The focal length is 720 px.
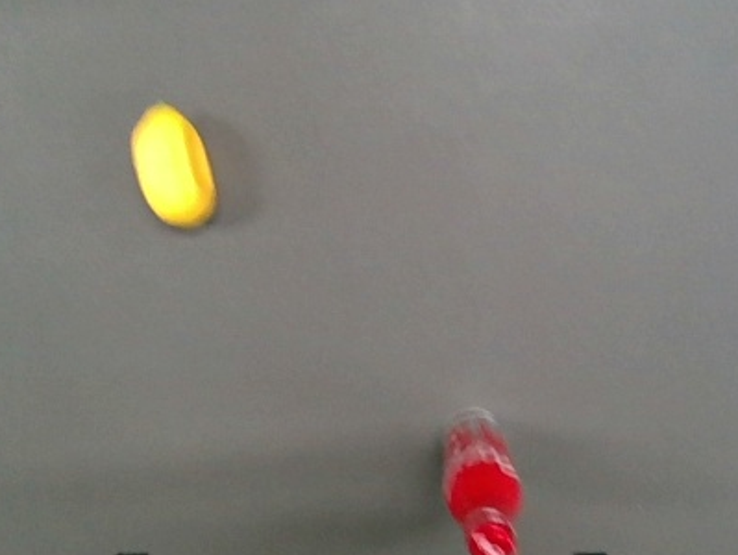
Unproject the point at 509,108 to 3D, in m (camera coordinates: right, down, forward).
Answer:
(0.109, -0.130, 0.555)

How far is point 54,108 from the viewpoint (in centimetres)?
57.8

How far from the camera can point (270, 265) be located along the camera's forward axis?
0.580 meters

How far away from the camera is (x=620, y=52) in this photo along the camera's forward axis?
545 millimetres

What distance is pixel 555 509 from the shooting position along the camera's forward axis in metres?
0.587

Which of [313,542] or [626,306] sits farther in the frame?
[313,542]

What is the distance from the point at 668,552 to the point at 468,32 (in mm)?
460

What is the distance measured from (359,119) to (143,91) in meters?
0.170

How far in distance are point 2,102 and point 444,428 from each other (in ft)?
1.440

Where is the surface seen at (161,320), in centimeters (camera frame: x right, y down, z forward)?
(-17.0, 3.6, 59.1)

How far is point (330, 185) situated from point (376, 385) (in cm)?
16.6

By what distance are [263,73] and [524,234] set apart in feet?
0.782

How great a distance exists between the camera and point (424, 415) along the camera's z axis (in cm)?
58.5

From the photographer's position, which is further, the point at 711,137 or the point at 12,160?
the point at 12,160

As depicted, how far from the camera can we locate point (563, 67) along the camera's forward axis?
549 millimetres

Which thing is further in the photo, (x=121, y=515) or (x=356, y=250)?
(x=121, y=515)

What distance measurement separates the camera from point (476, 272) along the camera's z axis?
57.0 cm

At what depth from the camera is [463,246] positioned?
1.864 ft

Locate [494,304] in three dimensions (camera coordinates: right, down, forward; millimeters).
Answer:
(101, 22, 571)

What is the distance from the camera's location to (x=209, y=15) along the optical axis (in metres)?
0.563

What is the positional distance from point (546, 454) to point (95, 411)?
15.00 inches
